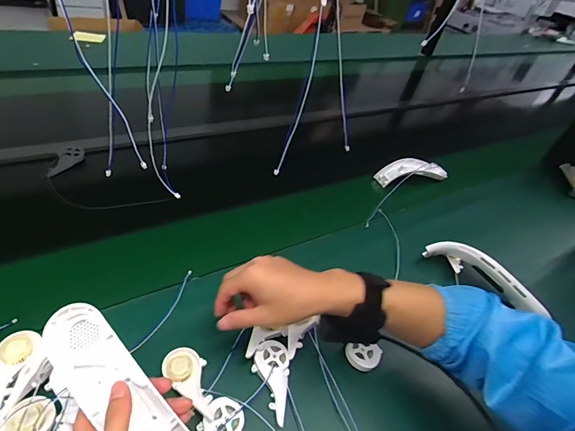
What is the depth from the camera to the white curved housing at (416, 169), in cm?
84.7
